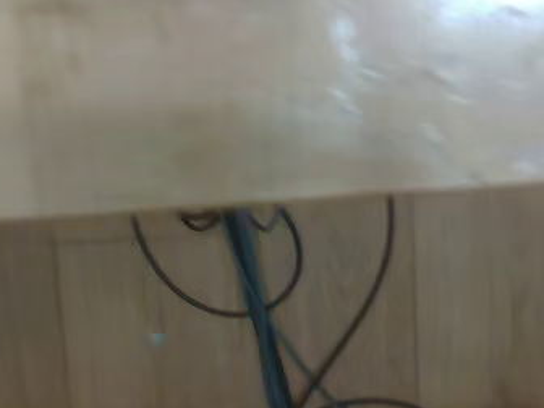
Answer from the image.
- Is the spot at pixel <135, 335> more than 390mm from where the picture was taken?
- yes
- Work out which of the spot at pixel <49, 282> and the spot at pixel <358, 148> is closer to the camera.
- That's the spot at pixel <358, 148>.
- Now determine: the spot at pixel <135, 198> or the spot at pixel <478, 389>, which is farther from the camera?
- The spot at pixel <478, 389> is further away.
- Using depth, how far is the spot at pixel <135, 335> from the spot at pixel <49, 282> in millimetres?
- Approximately 97mm.
- Give me the range from the camera to the spot at pixel <242, 169>. [millimetres]
- 314mm from the camera.
- Where along the depth axis is the spot at pixel <138, 360>, counting from the camera in millimetres?
- The camera is 983mm from the spot at pixel <138, 360>.
- The spot at pixel <478, 389> to the spot at pixel <358, 148>, how far in millimetres?
- Around 687mm.
